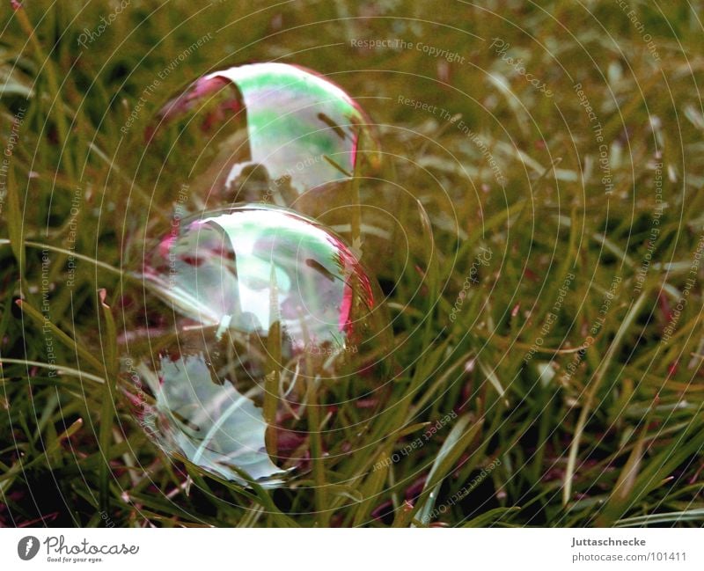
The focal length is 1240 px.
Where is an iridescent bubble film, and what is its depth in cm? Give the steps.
Pixel: (253, 343)
Edges: (174, 222), (333, 462)
Size in pixels = √((333 - 174)² + (462 - 222)²) = 288 px
Actual size ≈ 5.9 cm
Distance from the camera = focal length · actual size / size in pixels = 1240 · 5.9 / 288 = 25.4 cm
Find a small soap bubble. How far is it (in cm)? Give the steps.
Pixel: (263, 138)
Edges: (145, 133), (376, 145)
Size in pixels = √((376 - 145)² + (145 - 133)²) = 231 px
Actual size ≈ 5.1 cm
Distance from the camera = focal length · actual size / size in pixels = 1240 · 5.1 / 231 = 27.4 cm
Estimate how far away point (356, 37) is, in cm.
32.2
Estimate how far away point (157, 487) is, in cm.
26.3
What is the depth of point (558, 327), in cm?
27.9
